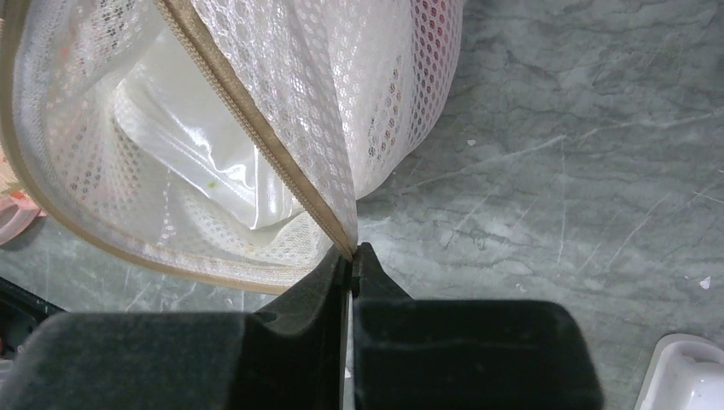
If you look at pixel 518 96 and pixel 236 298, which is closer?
pixel 518 96

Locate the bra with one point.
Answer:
(429,39)

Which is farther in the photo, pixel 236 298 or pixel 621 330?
pixel 236 298

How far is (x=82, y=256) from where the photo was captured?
33.6cm

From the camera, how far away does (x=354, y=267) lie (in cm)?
11.2

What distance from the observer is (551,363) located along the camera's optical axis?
31 mm

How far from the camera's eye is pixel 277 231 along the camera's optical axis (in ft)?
0.68

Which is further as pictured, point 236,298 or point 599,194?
point 236,298

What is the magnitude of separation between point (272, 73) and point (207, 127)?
11.8cm

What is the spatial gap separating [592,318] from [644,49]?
0.14 m

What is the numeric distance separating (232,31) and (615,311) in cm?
22.2

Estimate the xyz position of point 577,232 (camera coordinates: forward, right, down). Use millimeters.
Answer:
(196, 111, 16)

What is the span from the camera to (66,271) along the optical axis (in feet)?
1.14

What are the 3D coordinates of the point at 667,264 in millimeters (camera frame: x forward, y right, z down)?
(185, 151, 31)

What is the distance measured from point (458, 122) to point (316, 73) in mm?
125

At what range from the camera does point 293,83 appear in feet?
0.31

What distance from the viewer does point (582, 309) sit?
0.20m

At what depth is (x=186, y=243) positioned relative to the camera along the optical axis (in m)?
0.19
